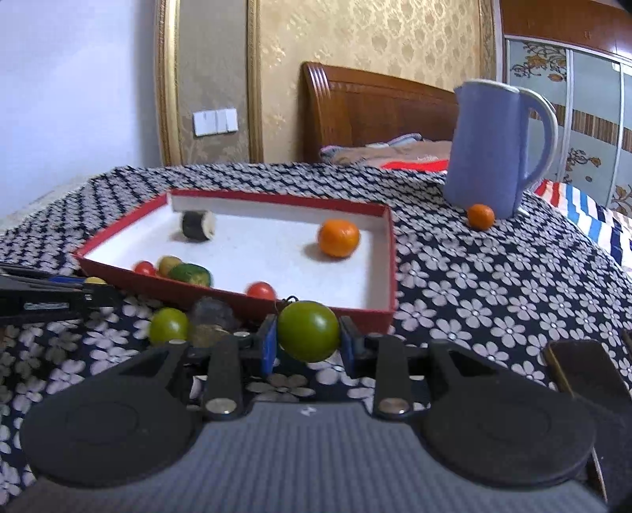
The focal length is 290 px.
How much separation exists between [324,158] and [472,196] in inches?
33.59

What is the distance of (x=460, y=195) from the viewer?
1.503 ft

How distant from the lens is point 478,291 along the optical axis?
25.5 cm

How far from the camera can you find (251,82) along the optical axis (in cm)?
102.9

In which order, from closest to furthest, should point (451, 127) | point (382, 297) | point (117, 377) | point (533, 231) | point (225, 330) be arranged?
1. point (117, 377)
2. point (225, 330)
3. point (382, 297)
4. point (533, 231)
5. point (451, 127)

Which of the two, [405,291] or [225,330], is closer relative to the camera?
[225,330]

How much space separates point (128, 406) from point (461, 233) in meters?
0.411

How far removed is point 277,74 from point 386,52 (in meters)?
0.761

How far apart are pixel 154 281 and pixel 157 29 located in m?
1.051

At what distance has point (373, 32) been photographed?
4.239 feet

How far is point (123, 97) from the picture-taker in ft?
2.778

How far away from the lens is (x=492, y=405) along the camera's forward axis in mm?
49

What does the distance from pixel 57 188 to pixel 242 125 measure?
2.469 feet

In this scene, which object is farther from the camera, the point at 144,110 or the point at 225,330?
the point at 144,110

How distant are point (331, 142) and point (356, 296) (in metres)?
1.122

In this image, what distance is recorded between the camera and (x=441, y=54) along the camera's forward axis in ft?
5.414

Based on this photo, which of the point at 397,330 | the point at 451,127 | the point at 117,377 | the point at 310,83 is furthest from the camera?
the point at 451,127

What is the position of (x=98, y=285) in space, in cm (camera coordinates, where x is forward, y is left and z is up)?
(17.8, 15.4, -2.7)

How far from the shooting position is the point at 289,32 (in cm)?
105.9

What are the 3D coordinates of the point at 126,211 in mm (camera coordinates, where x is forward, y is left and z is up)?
(450, 321, 68)

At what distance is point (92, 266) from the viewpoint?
24.6 cm

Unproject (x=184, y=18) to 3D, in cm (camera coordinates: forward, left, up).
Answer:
(77.1, 45.6, 86.2)
